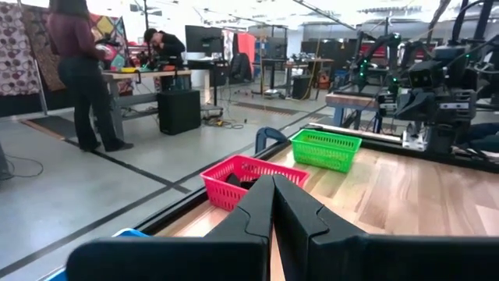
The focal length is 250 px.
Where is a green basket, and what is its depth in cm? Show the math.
Pixel: (324, 149)
Edge pixels: (292, 145), (354, 155)
Size in pixels = √((354 − 292)² + (155 − 145)²) = 63 px
Physical size ≈ 13.6 cm
Distance from the camera = focal length × physical size ÷ size in pixels = 250 × 13.6 ÷ 63 = 54.0 cm
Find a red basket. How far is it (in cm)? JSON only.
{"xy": [246, 167], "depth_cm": 48.3}
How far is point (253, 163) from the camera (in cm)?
47.6
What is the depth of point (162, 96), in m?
3.50
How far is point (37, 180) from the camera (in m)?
2.24
